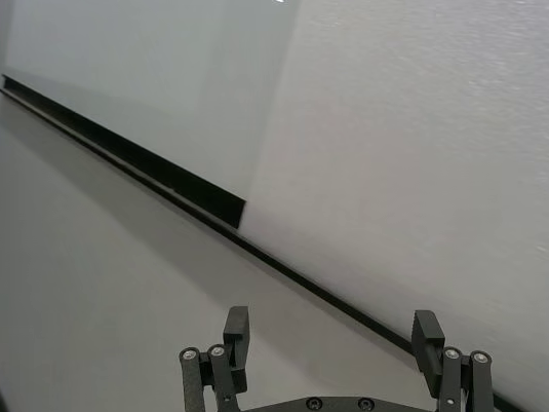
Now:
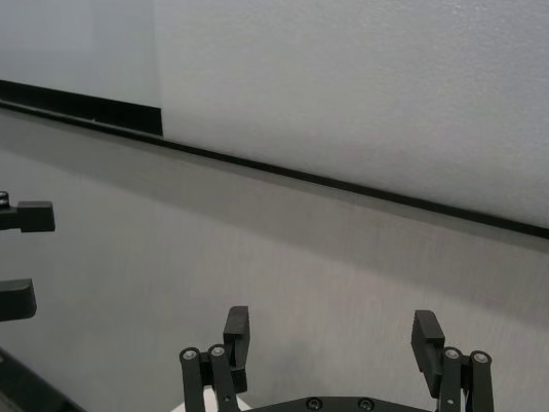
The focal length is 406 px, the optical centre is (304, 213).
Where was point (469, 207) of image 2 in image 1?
[385, 322]
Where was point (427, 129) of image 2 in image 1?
[357, 235]
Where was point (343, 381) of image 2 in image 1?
out of view
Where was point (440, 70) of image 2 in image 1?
[379, 181]
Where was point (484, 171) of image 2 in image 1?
[405, 289]
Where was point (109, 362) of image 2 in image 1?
out of view
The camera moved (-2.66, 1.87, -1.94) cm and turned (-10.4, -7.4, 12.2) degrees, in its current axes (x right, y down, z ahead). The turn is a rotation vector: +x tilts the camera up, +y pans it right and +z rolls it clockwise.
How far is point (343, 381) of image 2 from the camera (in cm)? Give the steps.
Same point in image 1: out of view, so can't triangulate
Depth ≈ 66.2 cm
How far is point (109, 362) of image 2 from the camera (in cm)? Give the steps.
Same point in image 1: out of view, so can't triangulate
Depth ≈ 110.0 cm
